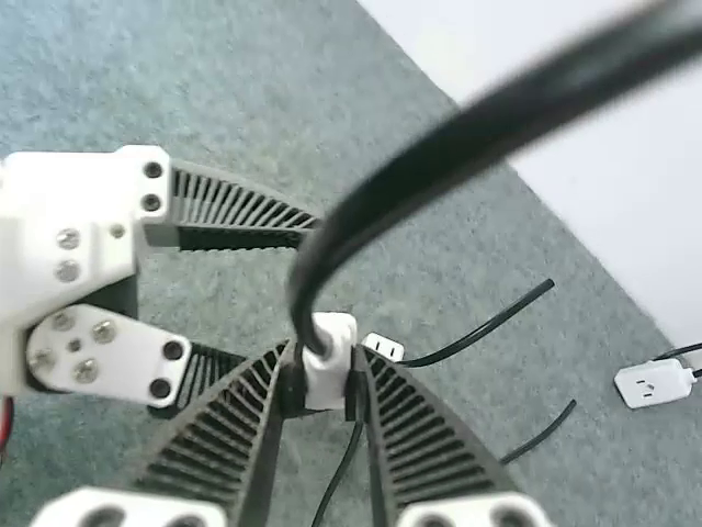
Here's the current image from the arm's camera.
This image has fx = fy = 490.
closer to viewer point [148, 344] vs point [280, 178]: point [148, 344]
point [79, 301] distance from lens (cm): 13
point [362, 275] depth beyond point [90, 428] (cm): 12
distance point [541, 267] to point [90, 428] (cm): 40
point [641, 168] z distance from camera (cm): 45
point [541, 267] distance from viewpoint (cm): 49
